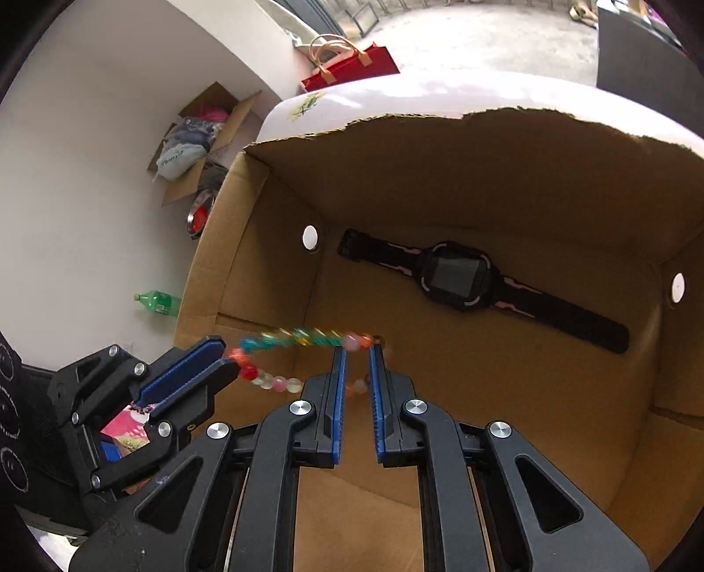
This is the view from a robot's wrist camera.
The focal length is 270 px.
From the camera, how far is the spot at pixel 459,344?
6.4 in.
Tell me the distance from the camera to the spot at pixel 507,412.
5.4 in.
Depth difference? the spot at pixel 424,247 vs. the spot at pixel 386,144.
2.8 in.
What distance separates the spot at pixel 299,370 from the camera?
8.7 in.
Depth of the spot at pixel 436,333 from the viewer?
6.8 in.
How much distance separates the camera from the spot at pixel 522,335?
5.7 in.
